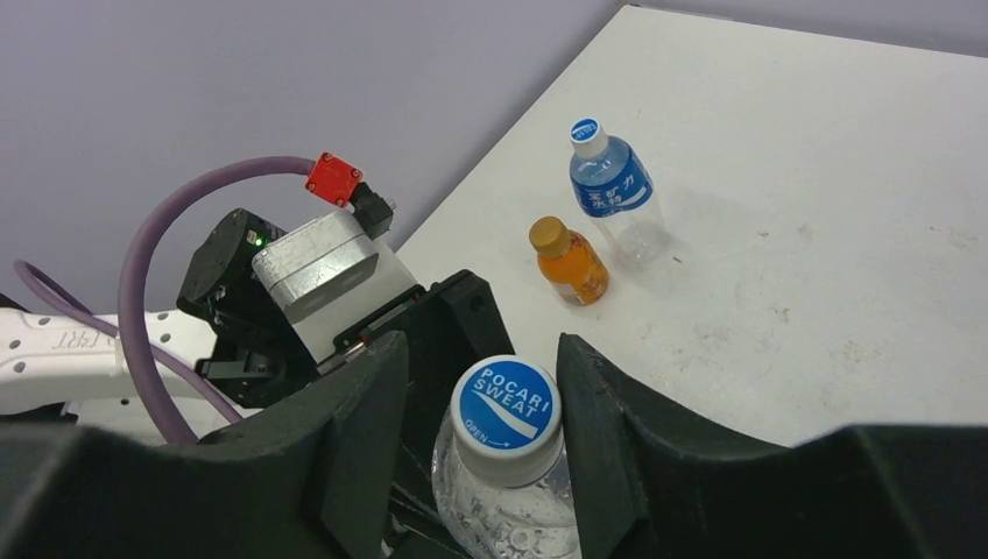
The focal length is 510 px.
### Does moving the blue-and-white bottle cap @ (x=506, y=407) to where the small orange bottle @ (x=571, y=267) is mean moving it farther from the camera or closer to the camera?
Farther

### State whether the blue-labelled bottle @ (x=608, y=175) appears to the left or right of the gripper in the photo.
Right

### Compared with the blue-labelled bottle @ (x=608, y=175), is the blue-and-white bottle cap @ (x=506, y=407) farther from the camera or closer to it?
Closer

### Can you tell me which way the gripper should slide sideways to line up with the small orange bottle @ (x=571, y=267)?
Right

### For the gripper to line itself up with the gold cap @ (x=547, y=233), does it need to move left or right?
Right

